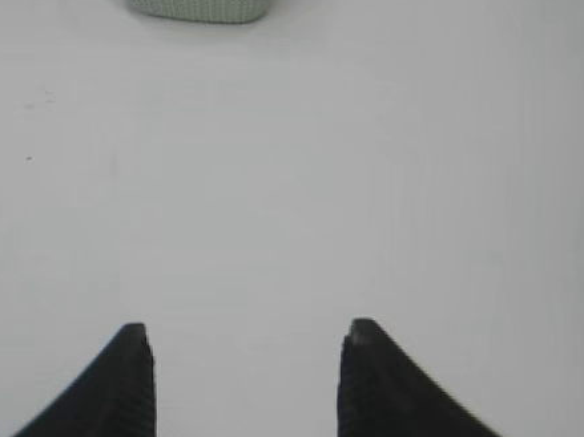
- Checking: how far is pixel (56, 332) from my camera right now in centimeters? A rough figure will do.
- 35 cm
- Can you tell if pixel (450, 435) is closer to the camera than pixel (61, 194)?
- Yes
- which one is more distant pixel (476, 64) or pixel (385, 298)
- Pixel (476, 64)
- Looking at this photo, what's the depth of pixel (578, 43) in centimeters? A rough figure will do.
- 54 cm
- What's the depth of pixel (574, 35) in this frame in centimeters? A rough figure will do.
- 54 cm
